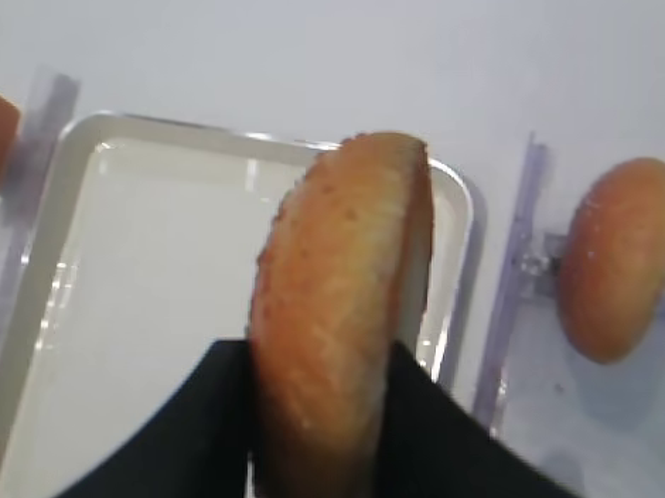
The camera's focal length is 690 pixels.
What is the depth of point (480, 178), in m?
0.38
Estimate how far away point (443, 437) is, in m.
0.09
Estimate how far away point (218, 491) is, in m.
0.09
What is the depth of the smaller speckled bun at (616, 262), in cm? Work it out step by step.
Real size ≈ 8.7 cm
Endpoints: (590, 358), (646, 158)
Apparent size = √((646 - 590)² + (358 - 158)²) = 208 px
Distance from the camera = focal length · real size / apparent size = 690 · 8.7 / 208 = 28.9 cm
